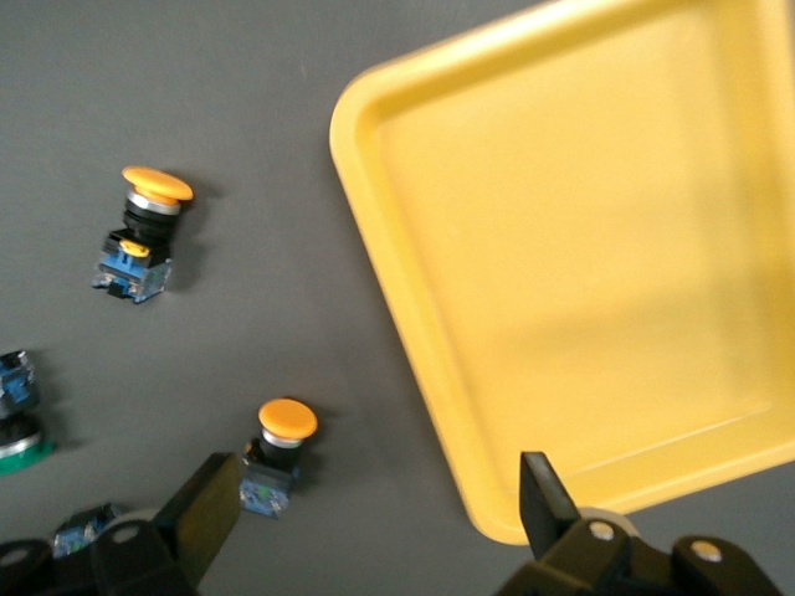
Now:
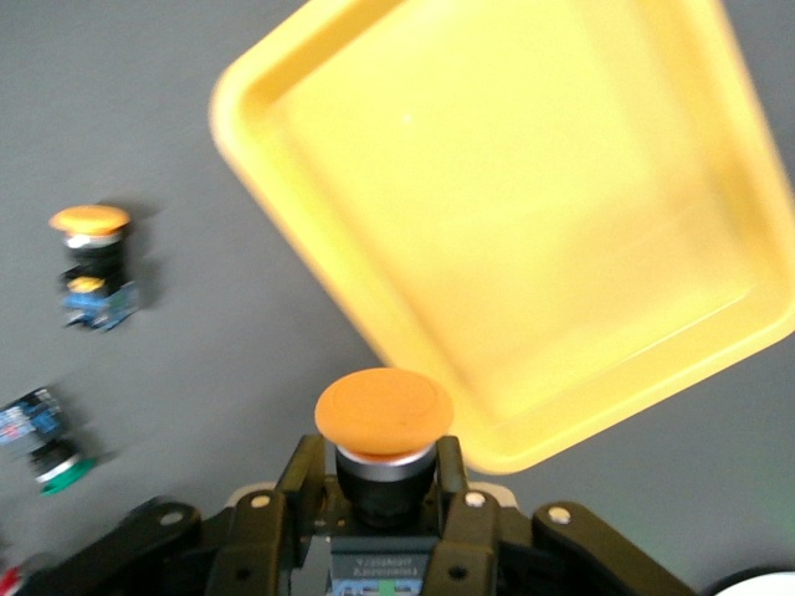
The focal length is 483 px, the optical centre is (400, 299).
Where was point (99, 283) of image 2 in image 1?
[144, 252]
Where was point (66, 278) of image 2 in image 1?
[108, 238]
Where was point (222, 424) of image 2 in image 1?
[217, 433]
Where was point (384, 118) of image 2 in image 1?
[480, 164]
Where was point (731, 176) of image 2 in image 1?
[775, 296]
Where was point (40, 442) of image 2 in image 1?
[7, 411]
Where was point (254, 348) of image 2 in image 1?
[278, 358]
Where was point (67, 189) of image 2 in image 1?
[137, 149]
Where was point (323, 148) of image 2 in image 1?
[414, 176]
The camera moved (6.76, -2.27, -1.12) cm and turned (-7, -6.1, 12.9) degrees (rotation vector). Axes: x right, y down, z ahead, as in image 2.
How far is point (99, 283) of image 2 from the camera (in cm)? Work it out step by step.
In image 1: (144, 252)
Lens distortion: small
Without the rotation = (144, 252) rotated by (7, 6.1, -12.9) degrees = (193, 247)
Disparity in x = 193 - 99 = 94 px
Pixels from centre = 193 - 400 = -207 px
Depth = (focal length * move right - pixels from centre * move ahead) / disparity = (483 * 6.76 - (-207) * (-1.12)) / 94 = (3265.08 - 231.84) / 94 = 3033.24 / 94 = 32.3 cm
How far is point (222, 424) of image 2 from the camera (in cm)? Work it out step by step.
In image 1: (217, 433)
Lens distortion: small
Without the rotation = (217, 433) rotated by (7, 6.1, -12.9) degrees = (303, 398)
Disparity in x = 303 - 222 = 81 px
Pixels from centre = 303 - 400 = -97 px
Depth = (focal length * move right - pixels from centre * move ahead) / disparity = (483 * 6.76 - (-97) * (-1.12)) / 81 = (3265.08 - 108.64) / 81 = 3156.44 / 81 = 39.0 cm
